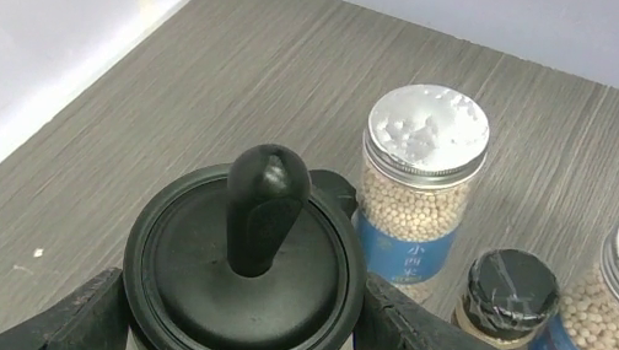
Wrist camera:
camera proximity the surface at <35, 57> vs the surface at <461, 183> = surface at <461, 183>
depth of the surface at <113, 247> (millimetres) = 396
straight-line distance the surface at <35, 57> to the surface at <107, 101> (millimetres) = 76
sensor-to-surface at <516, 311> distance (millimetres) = 249
